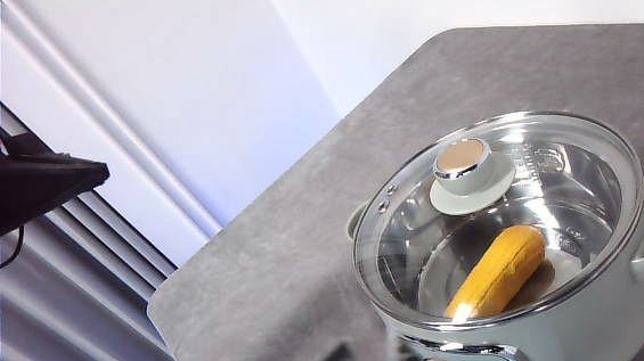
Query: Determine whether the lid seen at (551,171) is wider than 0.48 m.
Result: no
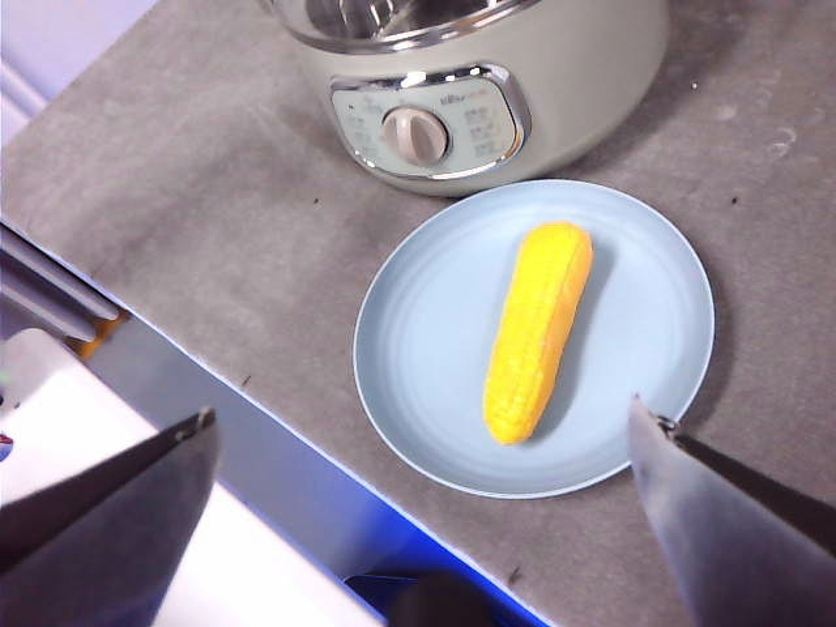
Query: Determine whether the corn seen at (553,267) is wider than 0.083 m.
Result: no
